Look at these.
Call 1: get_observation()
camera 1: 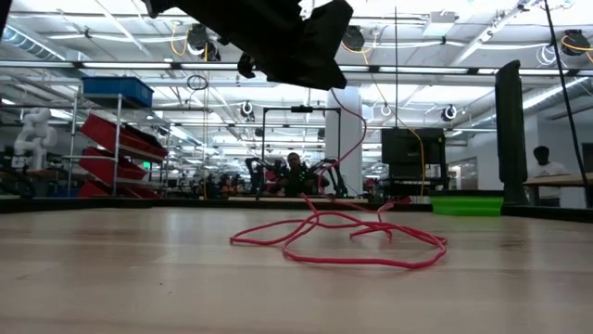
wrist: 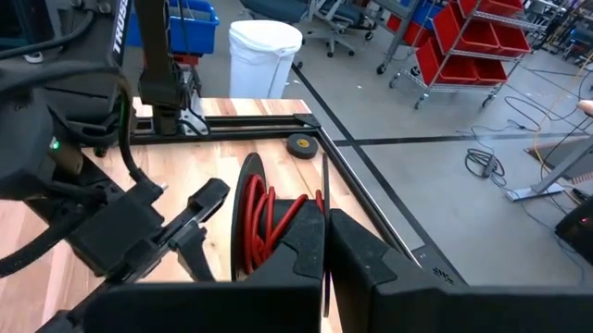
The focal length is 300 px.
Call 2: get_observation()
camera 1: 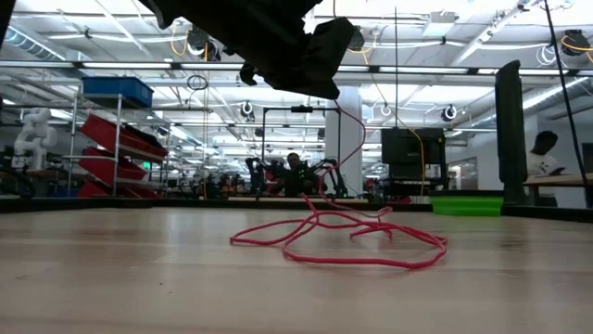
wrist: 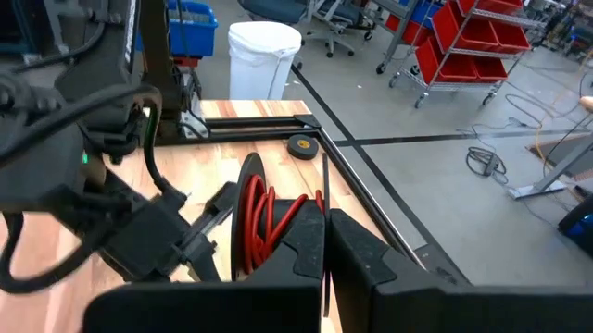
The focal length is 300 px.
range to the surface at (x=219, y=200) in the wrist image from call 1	0.9 ft
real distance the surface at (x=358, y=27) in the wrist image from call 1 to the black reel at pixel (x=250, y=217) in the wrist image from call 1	14.4 ft
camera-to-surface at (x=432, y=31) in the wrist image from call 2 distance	9.7 ft
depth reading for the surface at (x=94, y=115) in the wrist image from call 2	0.8 ft
